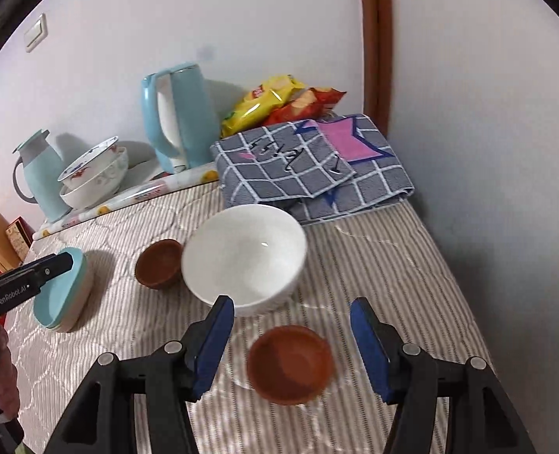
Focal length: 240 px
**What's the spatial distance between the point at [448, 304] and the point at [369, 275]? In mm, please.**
101 mm.

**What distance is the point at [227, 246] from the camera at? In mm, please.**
264 mm.

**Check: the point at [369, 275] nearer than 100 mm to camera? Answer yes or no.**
No.

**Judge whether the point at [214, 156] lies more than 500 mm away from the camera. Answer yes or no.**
No.

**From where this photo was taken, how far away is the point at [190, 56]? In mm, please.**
405 mm.

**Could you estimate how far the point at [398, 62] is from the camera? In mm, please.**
385 mm.

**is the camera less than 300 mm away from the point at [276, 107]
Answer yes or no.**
No.

